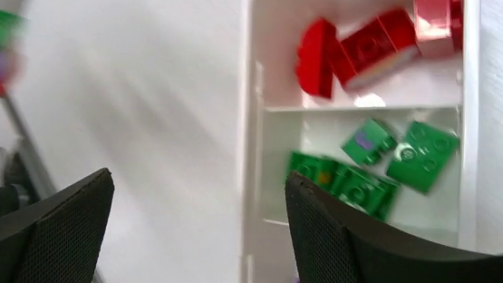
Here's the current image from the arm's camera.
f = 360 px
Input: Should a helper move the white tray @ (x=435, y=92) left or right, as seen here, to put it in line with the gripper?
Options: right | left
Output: left
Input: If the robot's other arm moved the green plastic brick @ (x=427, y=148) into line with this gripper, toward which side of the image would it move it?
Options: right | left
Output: left
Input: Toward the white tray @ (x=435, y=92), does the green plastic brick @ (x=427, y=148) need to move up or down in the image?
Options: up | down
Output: up
